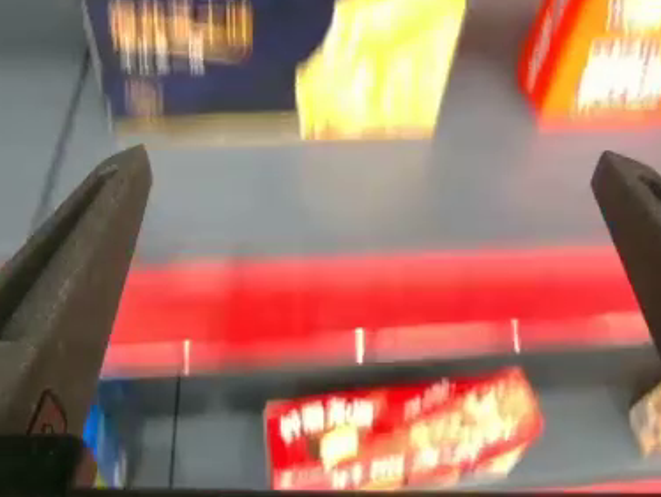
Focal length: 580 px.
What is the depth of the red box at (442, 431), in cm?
53.9
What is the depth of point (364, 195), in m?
0.281
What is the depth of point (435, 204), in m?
0.280
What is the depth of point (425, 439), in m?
0.522
